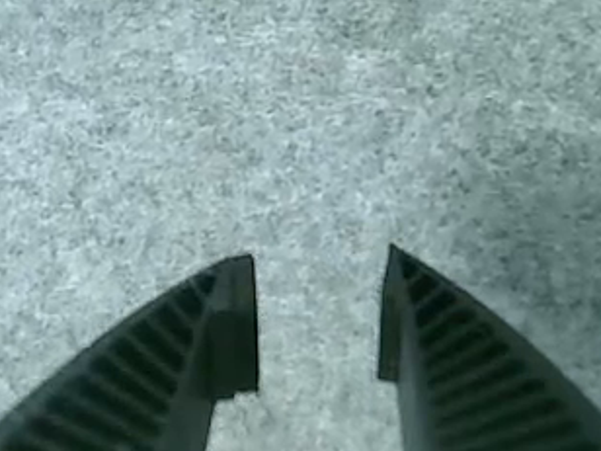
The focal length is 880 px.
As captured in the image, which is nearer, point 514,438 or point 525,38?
point 514,438

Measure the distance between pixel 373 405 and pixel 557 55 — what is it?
0.260 feet

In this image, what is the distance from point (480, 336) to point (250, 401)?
0.09m

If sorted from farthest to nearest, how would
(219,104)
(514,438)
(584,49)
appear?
(219,104), (584,49), (514,438)

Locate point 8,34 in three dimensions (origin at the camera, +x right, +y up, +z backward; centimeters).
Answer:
(-6.9, 4.5, -20.6)

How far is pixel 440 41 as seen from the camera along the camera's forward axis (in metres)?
0.18

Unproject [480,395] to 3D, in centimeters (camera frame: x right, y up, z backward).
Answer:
(2.0, -1.9, -9.9)

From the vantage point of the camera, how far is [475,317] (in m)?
0.11

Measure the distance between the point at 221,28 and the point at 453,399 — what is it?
117 mm

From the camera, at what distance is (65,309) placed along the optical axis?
0.663 ft

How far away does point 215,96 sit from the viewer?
0.630 feet

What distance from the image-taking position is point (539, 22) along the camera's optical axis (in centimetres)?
17.3

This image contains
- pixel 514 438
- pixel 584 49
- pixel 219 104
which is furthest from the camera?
pixel 219 104

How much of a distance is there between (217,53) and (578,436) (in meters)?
0.12

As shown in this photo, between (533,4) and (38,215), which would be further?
(38,215)

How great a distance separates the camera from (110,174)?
0.653 ft

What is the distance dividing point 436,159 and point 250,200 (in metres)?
0.04

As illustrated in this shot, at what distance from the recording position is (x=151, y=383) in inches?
4.19

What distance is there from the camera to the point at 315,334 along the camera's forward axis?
0.610 feet

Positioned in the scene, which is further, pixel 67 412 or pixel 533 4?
pixel 533 4

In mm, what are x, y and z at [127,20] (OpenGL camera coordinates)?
(-40, 47, -198)

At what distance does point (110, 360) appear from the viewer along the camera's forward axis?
10.8cm

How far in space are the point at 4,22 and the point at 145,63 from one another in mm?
38
